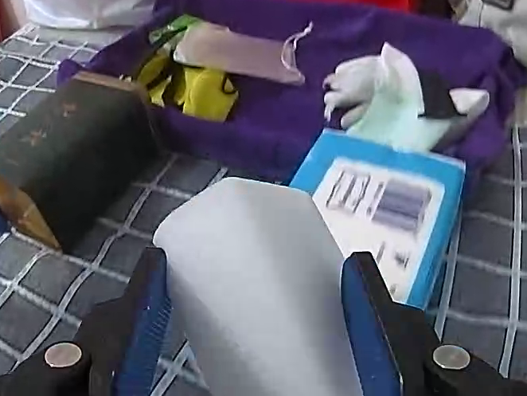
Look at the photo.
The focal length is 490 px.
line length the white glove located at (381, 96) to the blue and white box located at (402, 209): 12.3 cm
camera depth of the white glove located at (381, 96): 34.0 cm
